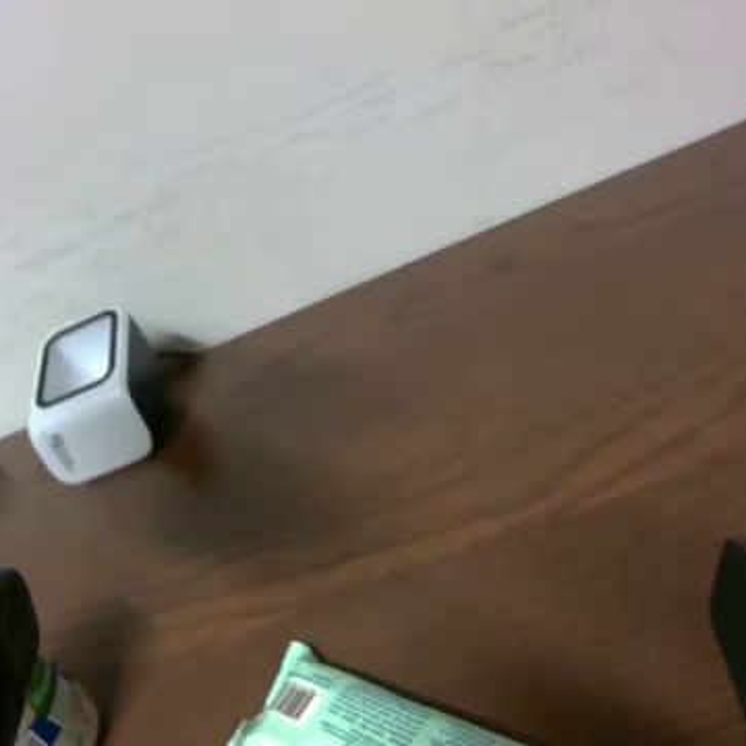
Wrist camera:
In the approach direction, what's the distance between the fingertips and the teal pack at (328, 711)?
about 102 mm
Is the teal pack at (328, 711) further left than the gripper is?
yes
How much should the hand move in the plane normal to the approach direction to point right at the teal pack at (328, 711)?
left by 11 mm and down by 148 mm
